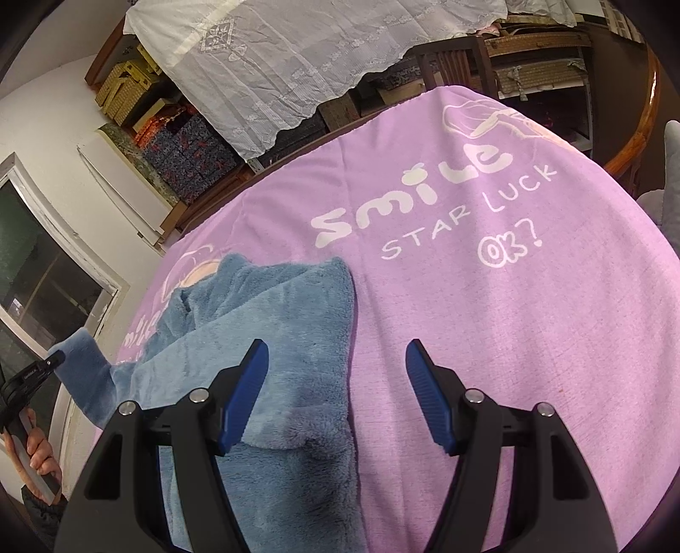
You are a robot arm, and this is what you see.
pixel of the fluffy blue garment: column 293, row 341
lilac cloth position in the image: column 532, row 323
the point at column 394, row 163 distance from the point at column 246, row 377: 316mm
